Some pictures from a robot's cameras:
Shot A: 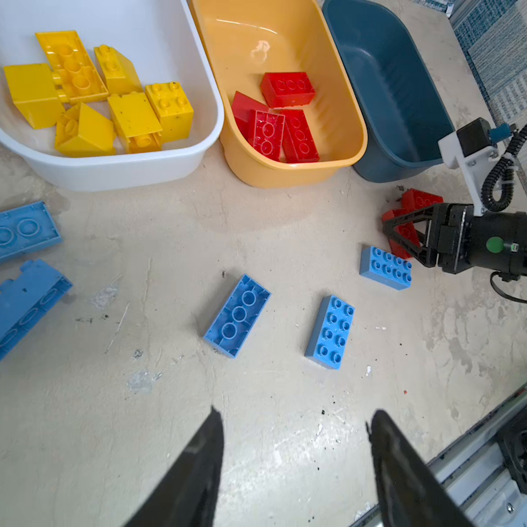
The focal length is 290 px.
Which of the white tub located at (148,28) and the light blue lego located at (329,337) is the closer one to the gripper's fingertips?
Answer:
the light blue lego
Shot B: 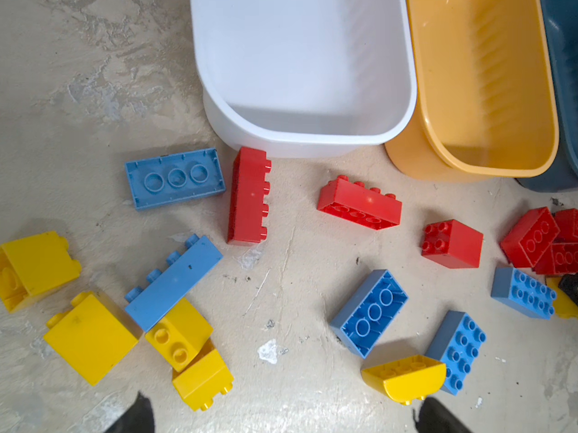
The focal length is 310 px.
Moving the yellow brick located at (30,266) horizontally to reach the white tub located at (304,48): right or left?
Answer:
right
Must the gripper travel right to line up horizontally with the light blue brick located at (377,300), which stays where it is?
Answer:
yes
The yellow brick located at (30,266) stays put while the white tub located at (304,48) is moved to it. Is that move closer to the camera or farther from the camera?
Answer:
closer
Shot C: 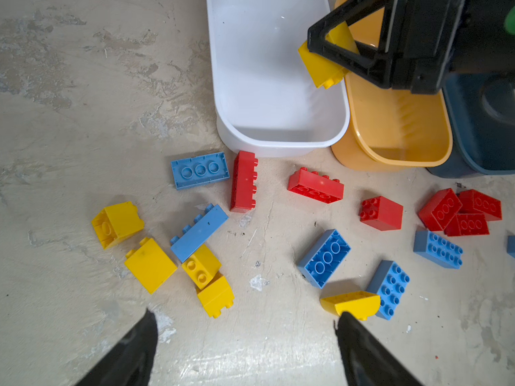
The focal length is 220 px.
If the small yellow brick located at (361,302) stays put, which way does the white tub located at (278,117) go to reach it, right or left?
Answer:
right
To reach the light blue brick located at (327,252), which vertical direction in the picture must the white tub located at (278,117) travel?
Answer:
down
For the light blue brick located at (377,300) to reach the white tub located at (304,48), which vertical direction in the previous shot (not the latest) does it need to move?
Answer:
up
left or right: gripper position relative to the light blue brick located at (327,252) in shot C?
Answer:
left
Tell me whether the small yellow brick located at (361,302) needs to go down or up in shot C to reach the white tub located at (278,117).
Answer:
up
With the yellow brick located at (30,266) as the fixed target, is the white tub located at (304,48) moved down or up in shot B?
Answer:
down
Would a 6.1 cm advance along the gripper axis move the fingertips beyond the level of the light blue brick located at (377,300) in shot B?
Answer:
no
